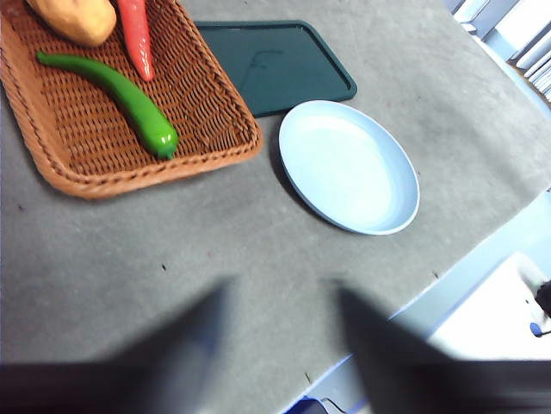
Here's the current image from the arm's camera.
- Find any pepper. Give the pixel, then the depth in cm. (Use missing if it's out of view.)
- (x=116, y=91), 37 centimetres
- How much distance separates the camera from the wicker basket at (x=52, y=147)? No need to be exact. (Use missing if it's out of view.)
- ~30 centimetres.
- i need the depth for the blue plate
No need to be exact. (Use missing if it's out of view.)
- ~50 centimetres.
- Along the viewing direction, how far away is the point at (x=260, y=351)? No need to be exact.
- ~34 centimetres.
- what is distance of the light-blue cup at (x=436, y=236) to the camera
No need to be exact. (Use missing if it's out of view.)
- missing
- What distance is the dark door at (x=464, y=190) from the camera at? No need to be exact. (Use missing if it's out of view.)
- missing
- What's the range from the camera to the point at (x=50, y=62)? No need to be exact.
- ~38 centimetres.
